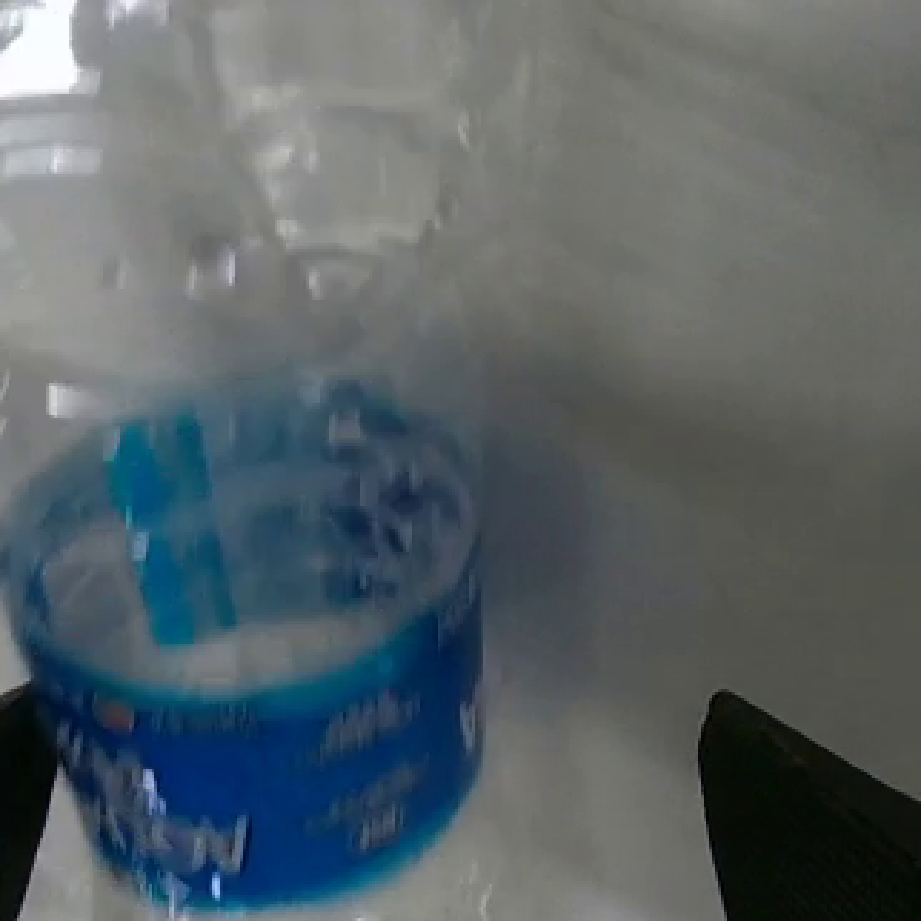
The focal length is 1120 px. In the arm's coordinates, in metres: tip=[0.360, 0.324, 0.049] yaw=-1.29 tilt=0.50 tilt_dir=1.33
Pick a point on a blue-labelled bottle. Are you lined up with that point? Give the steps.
Blue-labelled bottle: pixel (267, 750)
Going straight down, the gripper lands at: (376, 705)
Offset right in the image ≈ 0.005 m (measured parallel to the ground, though from here the point appears left of the landing spot)
Offset up in the image ≈ 0.024 m (measured parallel to the ground, though from here the point appears below the landing spot)
Image right, in the arm's axes = (cos(yaw), sin(yaw)) = (cos(-1.29), sin(-1.29)) = (0.277, -0.961)
Image up, in the arm's axes = (-sin(yaw), cos(yaw)) = (0.961, 0.277)
Move = offset right * image right + offset up * image up = 0.005 * (0.277, -0.961) + 0.024 * (0.961, 0.277) = (0.024, 0.002) m
New position = tip + move = (0.360, 0.324) + (0.024, 0.002) = (0.384, 0.326) m
Distance to move = sqrt(0.024^2 + 0.002^2) = 0.024 m
Lined up (within 0.02 m)? 0.024 >= 0.02, so no
